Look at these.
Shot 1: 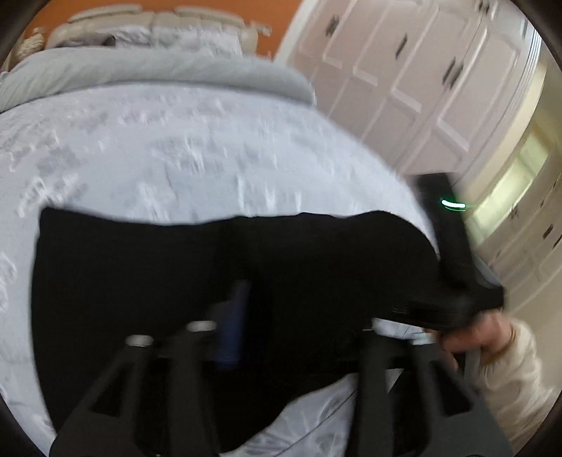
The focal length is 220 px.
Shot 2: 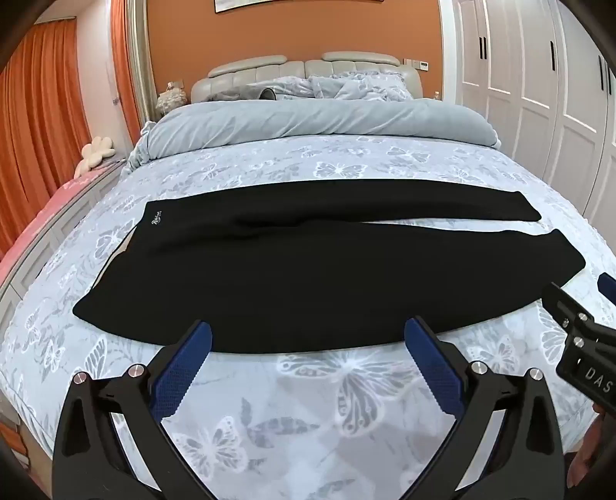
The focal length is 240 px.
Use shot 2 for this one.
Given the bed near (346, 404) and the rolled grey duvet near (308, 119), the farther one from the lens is the rolled grey duvet.
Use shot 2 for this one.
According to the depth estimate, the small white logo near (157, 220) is 43.1 cm from the camera.
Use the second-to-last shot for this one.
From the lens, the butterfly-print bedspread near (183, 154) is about 34.4 cm away.
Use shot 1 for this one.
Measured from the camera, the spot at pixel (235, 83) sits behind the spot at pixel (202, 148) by 38.2 cm.
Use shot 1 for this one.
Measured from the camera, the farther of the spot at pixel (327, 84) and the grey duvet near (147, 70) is the spot at pixel (327, 84).
